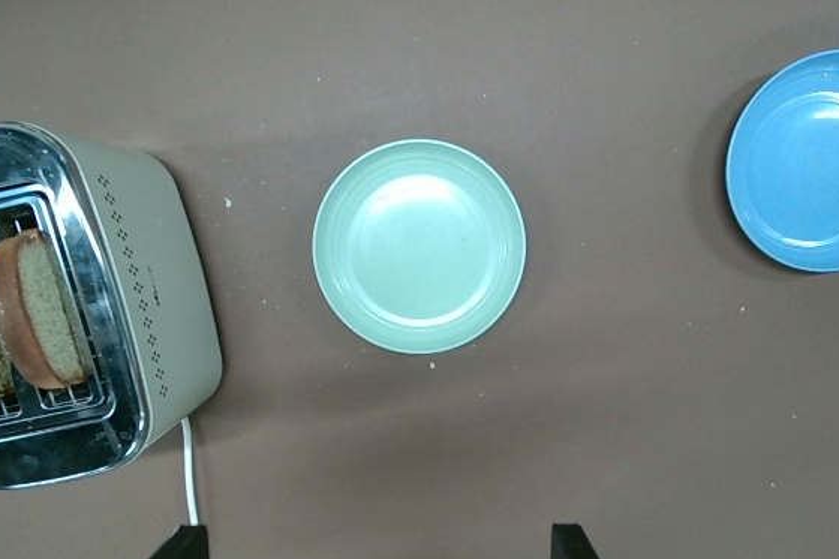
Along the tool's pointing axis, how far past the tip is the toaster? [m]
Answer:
0.26 m ahead.
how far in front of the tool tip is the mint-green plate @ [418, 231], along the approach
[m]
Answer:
Looks like 0.40 m.
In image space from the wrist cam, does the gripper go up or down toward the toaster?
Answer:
The gripper should go up.
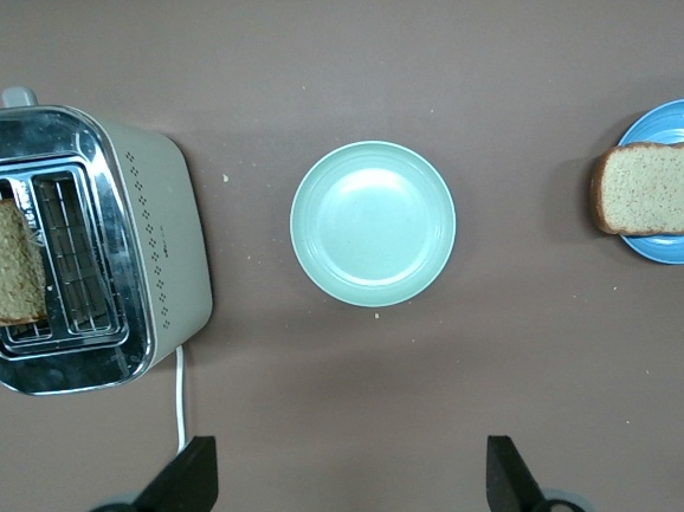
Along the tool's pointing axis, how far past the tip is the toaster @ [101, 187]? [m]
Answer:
0.23 m ahead.
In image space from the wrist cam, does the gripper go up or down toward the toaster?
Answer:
The gripper should go up.
